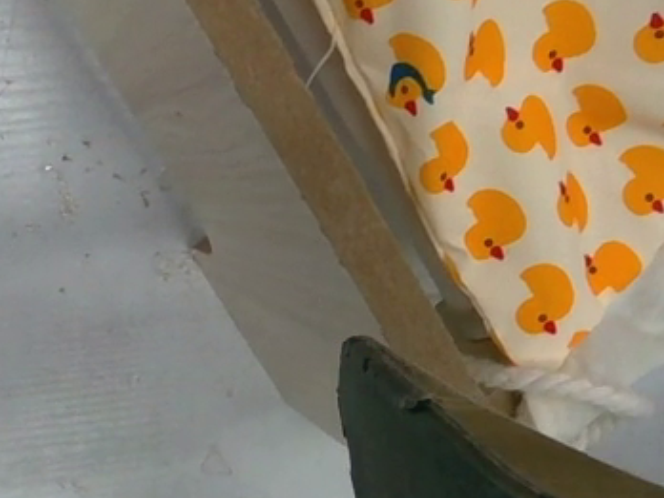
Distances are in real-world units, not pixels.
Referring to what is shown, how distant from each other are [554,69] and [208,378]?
0.17m

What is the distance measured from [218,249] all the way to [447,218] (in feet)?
0.30

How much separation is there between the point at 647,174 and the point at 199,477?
192 mm

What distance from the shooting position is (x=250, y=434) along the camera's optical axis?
0.32 m

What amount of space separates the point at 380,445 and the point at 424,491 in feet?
0.07

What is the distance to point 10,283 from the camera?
281mm

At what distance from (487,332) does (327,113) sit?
0.07 meters

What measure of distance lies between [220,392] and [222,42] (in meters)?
0.19

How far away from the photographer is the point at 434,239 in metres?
0.20

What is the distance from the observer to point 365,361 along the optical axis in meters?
0.13

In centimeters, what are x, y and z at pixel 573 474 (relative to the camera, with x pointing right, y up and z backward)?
(2.4, -2.3, -9.0)

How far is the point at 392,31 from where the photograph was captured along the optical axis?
0.18 metres

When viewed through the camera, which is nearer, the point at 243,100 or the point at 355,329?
the point at 243,100

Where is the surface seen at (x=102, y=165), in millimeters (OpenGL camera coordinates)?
(-83, 31, -291)

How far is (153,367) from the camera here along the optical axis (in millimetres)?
305

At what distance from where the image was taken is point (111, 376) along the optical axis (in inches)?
11.78

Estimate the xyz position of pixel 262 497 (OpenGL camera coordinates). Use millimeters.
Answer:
(-28, -98, -328)

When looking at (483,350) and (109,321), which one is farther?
(109,321)

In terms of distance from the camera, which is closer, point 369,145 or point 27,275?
point 369,145

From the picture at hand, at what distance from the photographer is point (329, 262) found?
174mm

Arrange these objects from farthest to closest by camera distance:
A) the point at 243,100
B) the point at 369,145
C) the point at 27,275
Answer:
the point at 27,275
the point at 369,145
the point at 243,100

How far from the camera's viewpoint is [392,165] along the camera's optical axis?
20.2cm

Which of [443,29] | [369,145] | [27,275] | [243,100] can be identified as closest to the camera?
[243,100]
